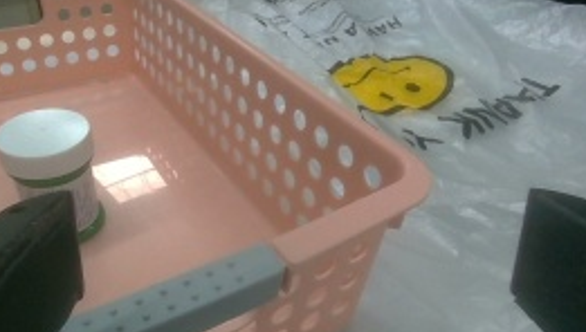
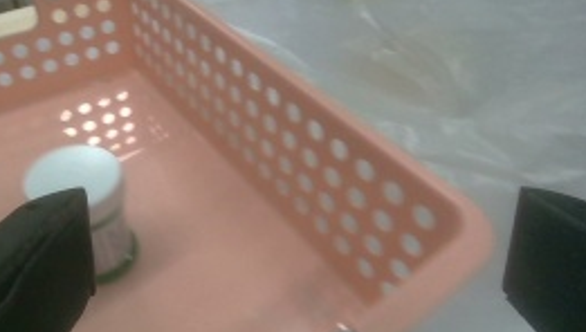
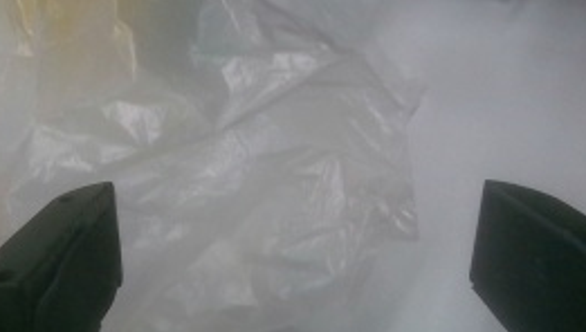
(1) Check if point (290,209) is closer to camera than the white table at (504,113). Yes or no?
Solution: Yes
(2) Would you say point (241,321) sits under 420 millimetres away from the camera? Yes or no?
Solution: Yes
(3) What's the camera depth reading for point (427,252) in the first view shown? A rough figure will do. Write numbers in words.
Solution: Two hundred fifty-five millimetres
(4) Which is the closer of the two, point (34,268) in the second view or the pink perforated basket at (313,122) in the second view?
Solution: Point (34,268) in the second view
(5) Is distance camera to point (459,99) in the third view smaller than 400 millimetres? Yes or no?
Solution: Yes
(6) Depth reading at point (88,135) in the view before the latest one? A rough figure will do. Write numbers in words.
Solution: Three hundred one millimetres
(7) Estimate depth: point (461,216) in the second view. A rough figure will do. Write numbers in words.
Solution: One hundred sixty-six millimetres
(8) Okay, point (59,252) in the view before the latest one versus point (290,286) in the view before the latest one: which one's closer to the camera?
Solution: Point (59,252) in the view before the latest one
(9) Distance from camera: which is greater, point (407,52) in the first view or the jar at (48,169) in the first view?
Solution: Point (407,52) in the first view
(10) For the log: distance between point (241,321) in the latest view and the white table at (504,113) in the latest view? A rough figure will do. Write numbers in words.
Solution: One hundred fifty-eight millimetres
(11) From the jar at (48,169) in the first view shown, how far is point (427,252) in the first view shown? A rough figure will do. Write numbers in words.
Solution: One hundred eighty-six millimetres
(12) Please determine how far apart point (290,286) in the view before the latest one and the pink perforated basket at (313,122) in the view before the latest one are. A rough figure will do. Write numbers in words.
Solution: Eighty-two millimetres
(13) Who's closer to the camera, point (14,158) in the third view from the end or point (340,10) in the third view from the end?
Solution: Point (14,158) in the third view from the end
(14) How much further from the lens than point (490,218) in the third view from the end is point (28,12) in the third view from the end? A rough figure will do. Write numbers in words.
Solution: One thousand one hundred ten millimetres
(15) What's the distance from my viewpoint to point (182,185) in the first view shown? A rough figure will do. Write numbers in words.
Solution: Two hundred seventy-six millimetres
